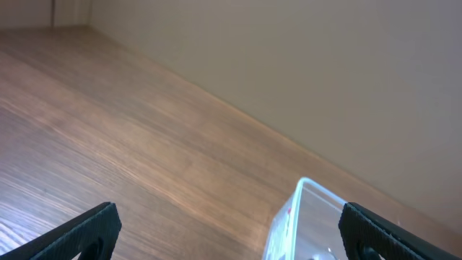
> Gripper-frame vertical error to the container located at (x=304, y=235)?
26.7 cm down
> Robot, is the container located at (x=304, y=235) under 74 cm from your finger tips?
Yes
